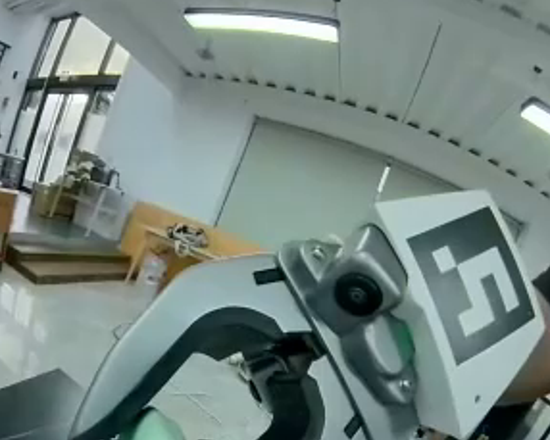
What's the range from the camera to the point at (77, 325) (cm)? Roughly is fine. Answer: roughly 168 cm
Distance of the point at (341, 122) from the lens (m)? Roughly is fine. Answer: roughly 3.75 m
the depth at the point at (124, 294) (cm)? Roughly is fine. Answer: roughly 264 cm
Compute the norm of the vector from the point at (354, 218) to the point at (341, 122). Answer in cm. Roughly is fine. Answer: roughly 114 cm
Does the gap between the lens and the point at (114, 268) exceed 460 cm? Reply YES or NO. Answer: NO
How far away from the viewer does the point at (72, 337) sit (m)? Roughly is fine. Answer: roughly 1.50 m
